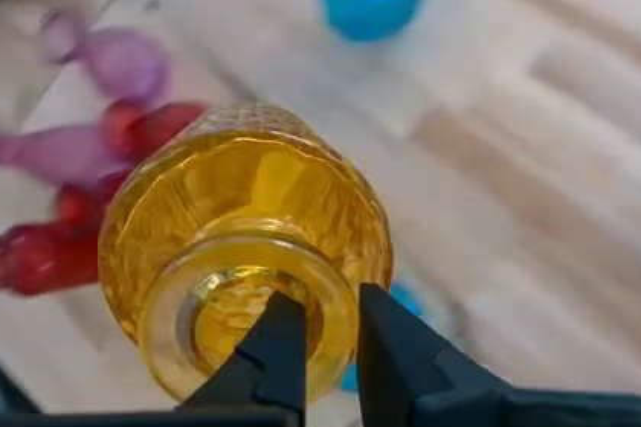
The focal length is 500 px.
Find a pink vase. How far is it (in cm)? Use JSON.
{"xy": [63, 154], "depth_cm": 34.6}
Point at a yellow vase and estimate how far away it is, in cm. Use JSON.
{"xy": [246, 218], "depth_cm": 10.8}
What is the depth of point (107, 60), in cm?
36.5
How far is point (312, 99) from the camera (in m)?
0.43
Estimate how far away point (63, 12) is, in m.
0.51
